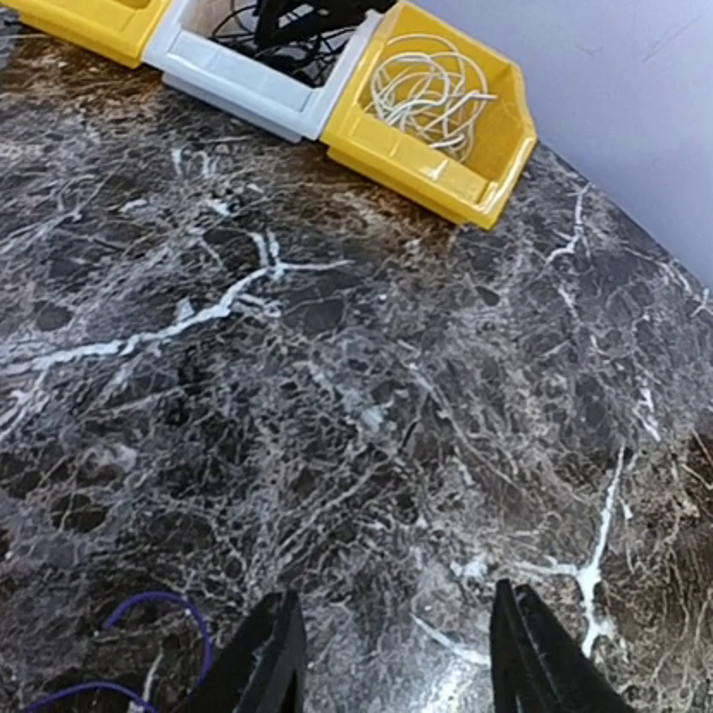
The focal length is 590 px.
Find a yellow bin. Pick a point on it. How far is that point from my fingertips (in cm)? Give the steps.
Where the fingertips would meet: pixel (399, 615), depth ≈ 9.2 cm
Yellow bin: pixel (471, 192), depth ≈ 35.7 cm
Ahead = object depth − fingertip depth = 35.7 − 9.2 = 26.5 cm
Right of the fingertips ≈ 5.0 cm
Down from the fingertips ≈ -12.2 cm
Distance = √(ahead² + right² + down²) = √(26.5² + 5.0² + (-12.2)²) = 29.6 cm
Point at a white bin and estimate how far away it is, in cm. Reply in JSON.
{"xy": [290, 109], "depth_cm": 33.1}
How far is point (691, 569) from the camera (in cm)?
28.7
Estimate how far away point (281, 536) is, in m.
0.205
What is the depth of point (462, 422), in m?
0.284
